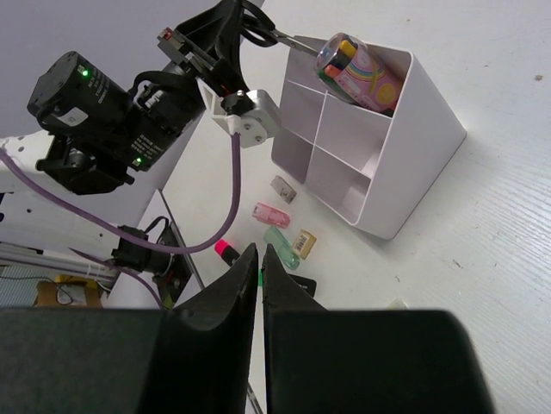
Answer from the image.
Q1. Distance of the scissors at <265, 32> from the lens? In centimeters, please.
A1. 37.7 cm

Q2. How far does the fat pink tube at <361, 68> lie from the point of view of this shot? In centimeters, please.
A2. 29.3 cm

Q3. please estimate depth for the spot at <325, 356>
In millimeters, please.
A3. 31 mm

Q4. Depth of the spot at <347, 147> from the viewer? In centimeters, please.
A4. 38.5 cm

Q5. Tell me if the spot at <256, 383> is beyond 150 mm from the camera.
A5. no

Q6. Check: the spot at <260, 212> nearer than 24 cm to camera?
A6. no

